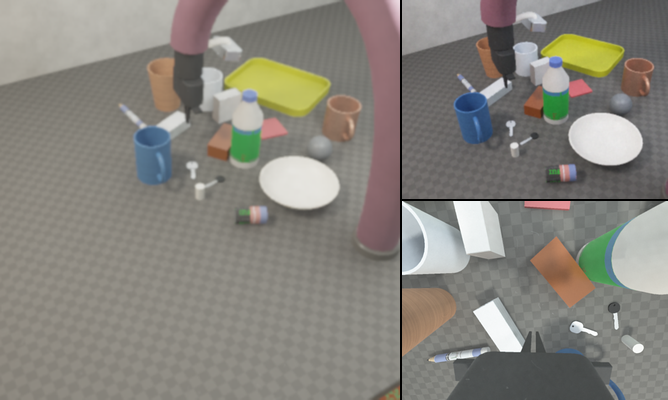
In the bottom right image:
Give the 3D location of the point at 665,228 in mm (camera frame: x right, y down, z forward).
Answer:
(75, -42, 70)

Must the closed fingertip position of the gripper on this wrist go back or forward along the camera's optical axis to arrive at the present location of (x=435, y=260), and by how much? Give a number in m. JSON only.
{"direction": "back", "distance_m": 0.024}

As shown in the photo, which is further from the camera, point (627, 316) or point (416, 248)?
point (627, 316)

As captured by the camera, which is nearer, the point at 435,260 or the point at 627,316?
the point at 435,260

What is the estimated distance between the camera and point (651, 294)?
212mm

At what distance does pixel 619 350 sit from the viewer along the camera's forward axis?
24.0cm

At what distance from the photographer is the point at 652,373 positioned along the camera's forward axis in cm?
25.1

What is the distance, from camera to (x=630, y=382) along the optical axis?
0.847ft

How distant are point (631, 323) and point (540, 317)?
0.559 feet

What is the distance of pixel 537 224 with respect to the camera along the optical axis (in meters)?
0.190

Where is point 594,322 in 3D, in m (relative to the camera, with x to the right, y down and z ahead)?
(0.112, 0.041, 0.227)

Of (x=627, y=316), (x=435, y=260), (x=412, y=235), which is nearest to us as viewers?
(x=435, y=260)

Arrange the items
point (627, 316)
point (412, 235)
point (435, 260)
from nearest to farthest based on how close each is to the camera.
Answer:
point (435, 260) → point (412, 235) → point (627, 316)

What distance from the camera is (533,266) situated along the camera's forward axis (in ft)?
0.673

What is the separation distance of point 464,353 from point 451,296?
0.372ft

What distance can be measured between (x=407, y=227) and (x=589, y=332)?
0.324m

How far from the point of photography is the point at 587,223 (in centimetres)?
18.7

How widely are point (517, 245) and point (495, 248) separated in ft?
0.172

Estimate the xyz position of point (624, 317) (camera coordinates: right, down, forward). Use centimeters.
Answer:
(16.5, 3.2, 22.3)

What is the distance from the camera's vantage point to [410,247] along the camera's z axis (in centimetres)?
17.5

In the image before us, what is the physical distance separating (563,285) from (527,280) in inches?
2.53

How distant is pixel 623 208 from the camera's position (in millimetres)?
181

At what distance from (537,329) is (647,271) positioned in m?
0.185

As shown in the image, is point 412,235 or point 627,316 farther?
point 627,316

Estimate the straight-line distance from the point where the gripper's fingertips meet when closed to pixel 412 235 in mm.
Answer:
222

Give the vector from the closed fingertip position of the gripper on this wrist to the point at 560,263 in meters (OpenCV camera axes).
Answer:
(0.038, -0.097, 0.007)

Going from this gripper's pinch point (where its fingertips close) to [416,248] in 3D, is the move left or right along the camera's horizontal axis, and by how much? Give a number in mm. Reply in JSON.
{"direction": "left", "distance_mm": 178}
